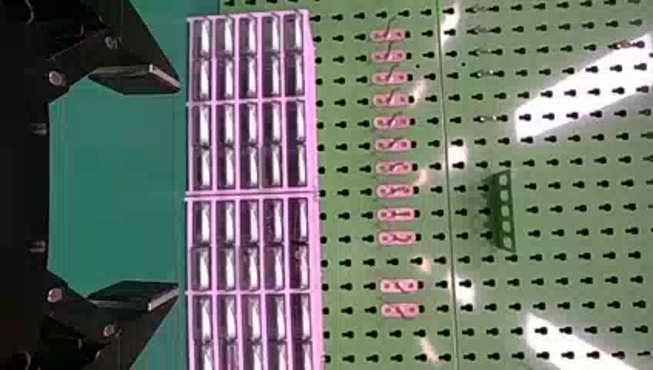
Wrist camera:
Input: Which of the surface at (324, 100) and the surface at (164, 344) is at the greater distance from the camera? Format: JSON
Output: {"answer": "surface at (324, 100)"}
Input: Camera distance of the surface at (541, 338)? I need it in mm. Format: JSON
Output: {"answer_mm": 671}
Input: Along the viewing direction, how far away is the surface at (521, 252)? I need it in mm. Format: JSON
Output: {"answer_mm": 686}
